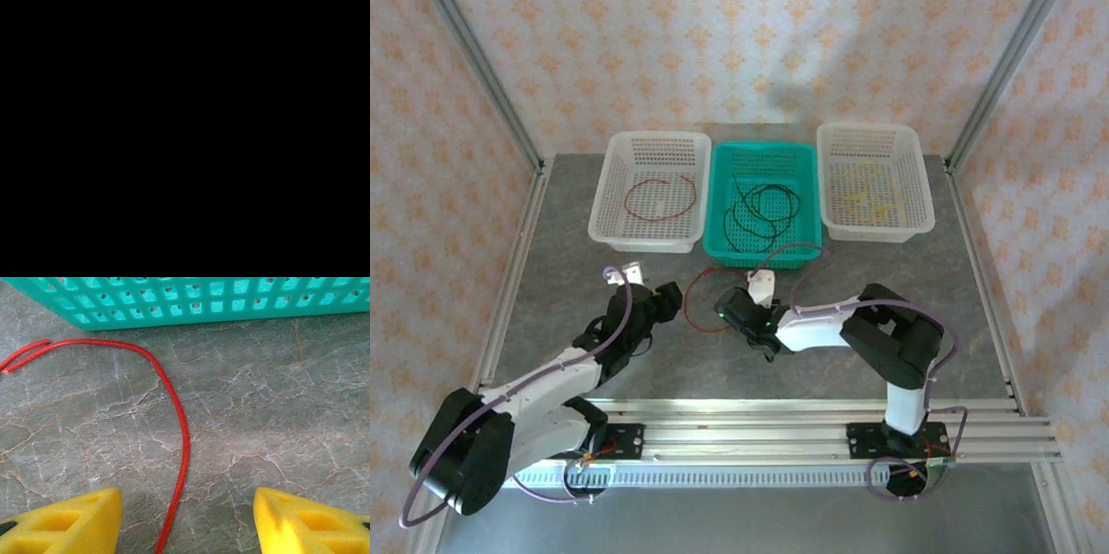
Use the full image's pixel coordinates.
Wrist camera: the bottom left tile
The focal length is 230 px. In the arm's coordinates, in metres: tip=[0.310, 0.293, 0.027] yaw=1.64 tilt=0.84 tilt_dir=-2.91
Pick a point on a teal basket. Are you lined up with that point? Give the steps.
Teal basket: pixel (173, 300)
Where the gripper would land if lowered vertically: (192, 498)
Offset right in the image ≈ -0.003 m
Offset up in the image ≈ 0.088 m
Image right, in the arm's axes = (cos(yaw), sin(yaw)) = (cos(1.64), sin(1.64)) = (-0.069, 0.998)
Image up, in the arm's axes = (-sin(yaw), cos(yaw)) = (-0.998, -0.069)
Move = offset right * image right + offset up * image up = -0.003 * (-0.069, 0.998) + 0.088 * (-0.998, -0.069) = (-0.088, -0.009) m
New position = tip + move = (0.310, 0.293) + (-0.088, -0.009) = (0.222, 0.284) m
Length of the move = sqrt((-0.088)^2 + (-0.009)^2) = 0.088 m
Lined up (within 0.02 m)? 0.088 >= 0.02, so no
